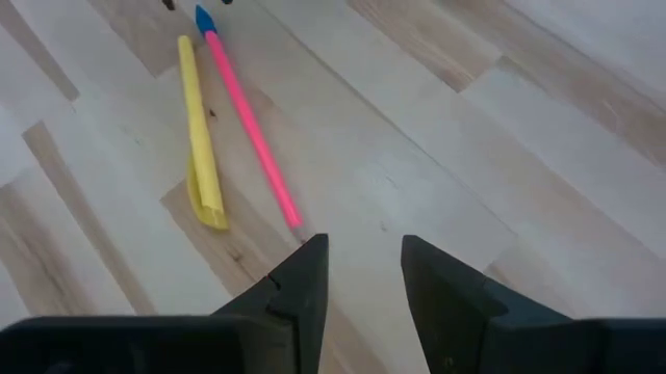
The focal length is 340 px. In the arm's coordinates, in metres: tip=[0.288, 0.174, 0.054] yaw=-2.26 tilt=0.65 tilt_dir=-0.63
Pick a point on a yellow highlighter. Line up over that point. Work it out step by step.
Yellow highlighter: at (204, 193)
Going straight down, the gripper lands at: (359, 262)
Gap right in the picture ≈ -0.086 m
Gap up in the picture ≈ 0.037 m
Picture right, in the arm's axes = (cos(yaw), sin(yaw)) = (cos(-2.26), sin(-2.26)) = (-0.636, -0.772)
Picture up, in the arm's axes = (-sin(yaw), cos(yaw)) = (0.772, -0.636)
Move = gap right × picture right + gap up × picture up = -0.086 × (-0.636, -0.772) + 0.037 × (0.772, -0.636) = (0.083, 0.043) m
New position = tip + move = (0.288, 0.174) + (0.083, 0.043) = (0.371, 0.217) m
Distance to move = √(0.083² + 0.043²) = 0.093 m
Lined up to begin with (within 0.02 m)? 0.093 ≥ 0.02, so no
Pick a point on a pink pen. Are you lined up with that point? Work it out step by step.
Pink pen: at (204, 21)
Going straight down, the gripper lands at: (359, 262)
Gap right in the picture ≈ -0.102 m
Gap up in the picture ≈ 0.160 m
Picture right, in the arm's axes = (cos(yaw), sin(yaw)) = (cos(-2.26), sin(-2.26)) = (-0.636, -0.772)
Picture up, in the arm's axes = (-sin(yaw), cos(yaw)) = (0.772, -0.636)
Move = gap right × picture right + gap up × picture up = -0.102 × (-0.636, -0.772) + 0.160 × (0.772, -0.636) = (0.188, -0.023) m
New position = tip + move = (0.288, 0.174) + (0.188, -0.023) = (0.476, 0.151) m
Distance to move = √(0.188² + (-0.023)²) = 0.189 m
Lined up (within 0.02 m)? 0.189 ≥ 0.02, so no
